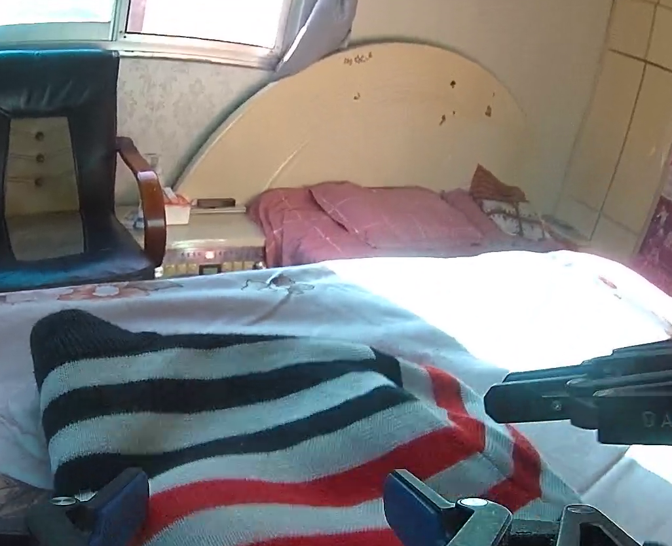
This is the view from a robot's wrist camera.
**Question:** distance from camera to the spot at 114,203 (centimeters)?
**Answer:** 136.6 cm

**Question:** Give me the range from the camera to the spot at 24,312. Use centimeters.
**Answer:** 28.2 cm

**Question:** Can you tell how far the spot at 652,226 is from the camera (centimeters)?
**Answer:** 238.3 cm

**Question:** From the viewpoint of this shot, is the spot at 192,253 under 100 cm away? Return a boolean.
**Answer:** false

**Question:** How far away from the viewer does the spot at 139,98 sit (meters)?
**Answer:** 1.401 m

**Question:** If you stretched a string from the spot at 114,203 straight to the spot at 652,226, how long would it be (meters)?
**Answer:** 2.661 m

